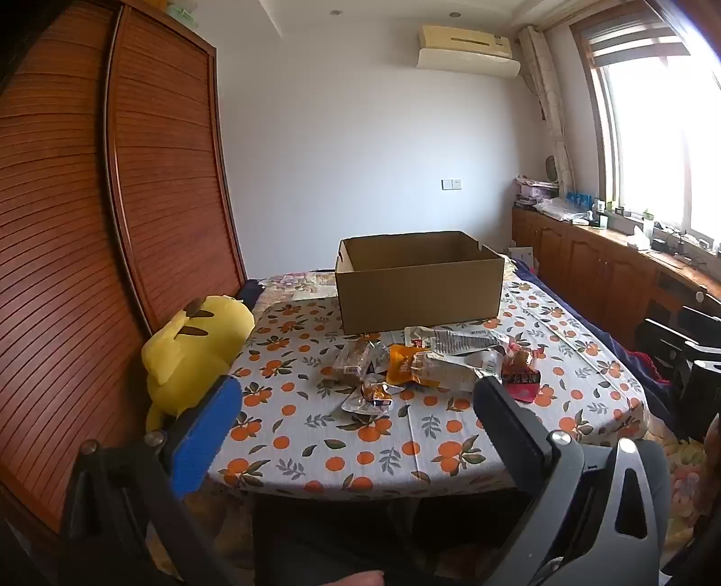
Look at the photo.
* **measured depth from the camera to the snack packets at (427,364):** 36.0 cm.
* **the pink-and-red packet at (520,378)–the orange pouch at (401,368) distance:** 17.3 cm.
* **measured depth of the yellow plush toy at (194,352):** 59.1 cm.
